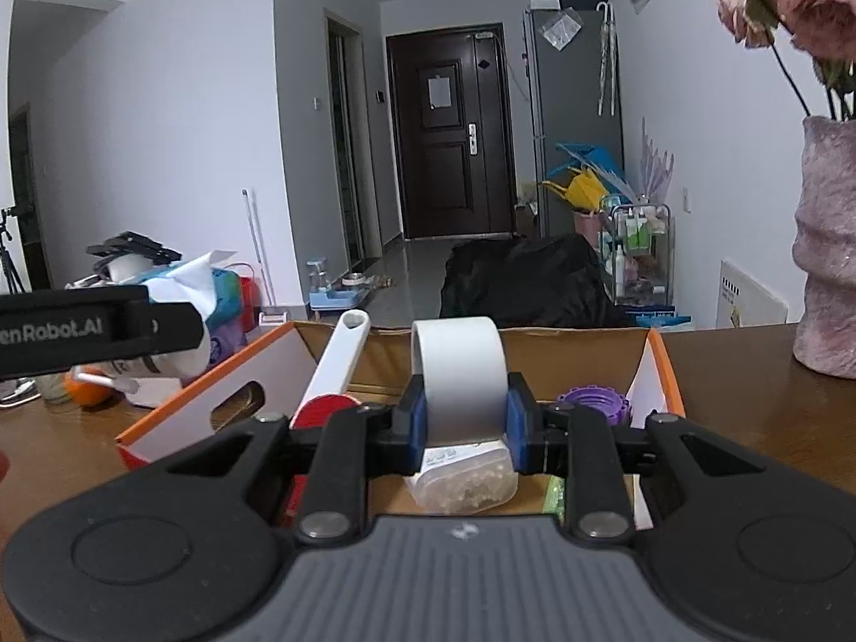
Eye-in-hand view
[INFO] the white tape roll located at [459, 355] depth (from camera): 130 millimetres
[INFO] the white tape roll located at [459, 355] aperture needed: 23 millimetres
[INFO] the translucent container located at [466, 479] z-depth: 260 millimetres
